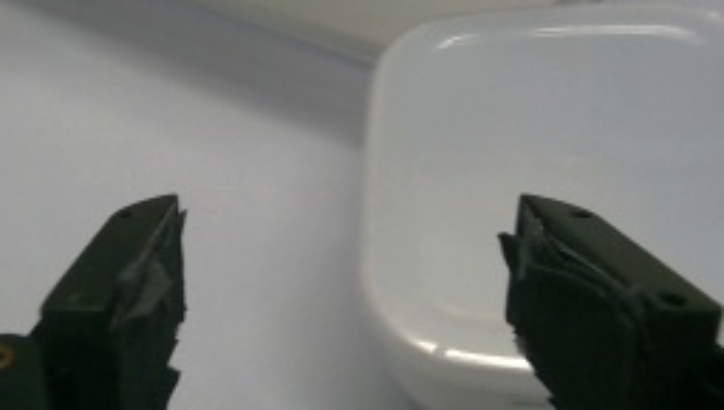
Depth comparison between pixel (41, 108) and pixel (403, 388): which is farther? pixel (41, 108)
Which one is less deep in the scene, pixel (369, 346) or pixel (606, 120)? pixel (606, 120)
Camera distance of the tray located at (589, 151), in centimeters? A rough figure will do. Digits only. 18
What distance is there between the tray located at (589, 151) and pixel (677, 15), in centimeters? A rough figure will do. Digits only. 6
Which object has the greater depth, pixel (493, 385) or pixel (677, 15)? pixel (677, 15)
